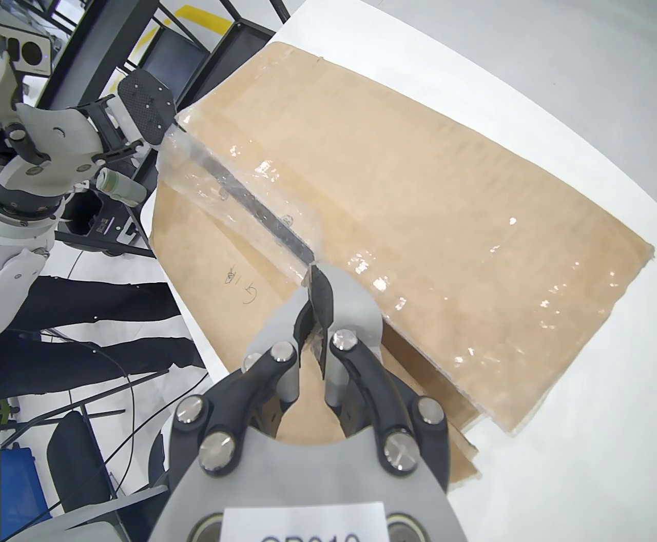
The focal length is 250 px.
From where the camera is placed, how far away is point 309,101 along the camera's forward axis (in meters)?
0.184

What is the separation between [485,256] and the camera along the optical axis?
0.127 m

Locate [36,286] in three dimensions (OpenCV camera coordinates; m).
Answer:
(-0.783, 0.016, 0.663)

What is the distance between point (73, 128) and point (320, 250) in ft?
0.729

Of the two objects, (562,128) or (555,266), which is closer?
(555,266)

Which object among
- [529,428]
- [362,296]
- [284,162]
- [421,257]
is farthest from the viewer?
[529,428]

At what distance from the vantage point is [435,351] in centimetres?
12.5

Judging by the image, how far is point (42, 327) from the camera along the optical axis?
680mm

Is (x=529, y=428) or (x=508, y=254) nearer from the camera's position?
(x=508, y=254)

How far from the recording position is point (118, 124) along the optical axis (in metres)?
0.199

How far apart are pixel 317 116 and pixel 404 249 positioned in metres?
0.120

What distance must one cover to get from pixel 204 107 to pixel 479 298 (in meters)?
0.261

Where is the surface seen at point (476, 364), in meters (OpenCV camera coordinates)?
(0.079, 0.042, 0.120)

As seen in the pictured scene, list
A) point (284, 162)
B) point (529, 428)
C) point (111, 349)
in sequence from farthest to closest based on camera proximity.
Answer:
point (111, 349) > point (529, 428) > point (284, 162)

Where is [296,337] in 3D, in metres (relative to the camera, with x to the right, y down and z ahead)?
(-0.008, 0.023, 0.096)

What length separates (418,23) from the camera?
947 mm

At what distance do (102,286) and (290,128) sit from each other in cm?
96.7

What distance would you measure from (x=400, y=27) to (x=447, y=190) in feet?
1.229

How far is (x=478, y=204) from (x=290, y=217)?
0.364 feet

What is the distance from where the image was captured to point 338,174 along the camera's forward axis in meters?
0.158

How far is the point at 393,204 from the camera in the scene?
5.90 inches

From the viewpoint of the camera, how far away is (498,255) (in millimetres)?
125

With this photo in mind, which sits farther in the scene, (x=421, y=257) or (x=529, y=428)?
(x=529, y=428)
